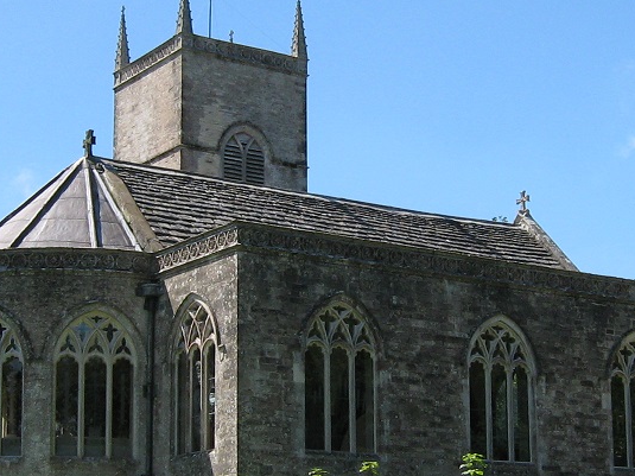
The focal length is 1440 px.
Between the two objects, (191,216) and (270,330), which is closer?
(270,330)

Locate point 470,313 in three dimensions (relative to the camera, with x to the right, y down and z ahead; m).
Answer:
(3.19, 1.59, 30.07)

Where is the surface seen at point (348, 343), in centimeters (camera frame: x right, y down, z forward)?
(60, 206, 2803)

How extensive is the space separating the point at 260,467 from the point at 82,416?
4.20 meters

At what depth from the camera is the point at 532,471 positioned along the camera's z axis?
3036 centimetres

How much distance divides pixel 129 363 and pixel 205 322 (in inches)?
91.8

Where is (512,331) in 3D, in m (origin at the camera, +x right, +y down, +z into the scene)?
(4.14, 2.00, 30.66)

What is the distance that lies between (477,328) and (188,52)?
22.4 metres

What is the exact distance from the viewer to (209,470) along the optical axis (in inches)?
1055

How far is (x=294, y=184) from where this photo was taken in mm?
50456

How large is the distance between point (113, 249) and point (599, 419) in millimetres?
11249

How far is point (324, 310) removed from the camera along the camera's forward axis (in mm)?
27789

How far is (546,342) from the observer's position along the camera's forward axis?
31.1 meters

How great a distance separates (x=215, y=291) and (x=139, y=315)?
2.62 meters

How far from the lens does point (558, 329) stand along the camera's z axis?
31.4 m

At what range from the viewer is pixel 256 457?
86.1ft

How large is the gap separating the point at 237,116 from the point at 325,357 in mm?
23475

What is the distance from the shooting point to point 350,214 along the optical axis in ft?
117

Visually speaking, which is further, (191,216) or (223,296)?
(191,216)

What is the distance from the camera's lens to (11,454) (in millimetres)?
28207
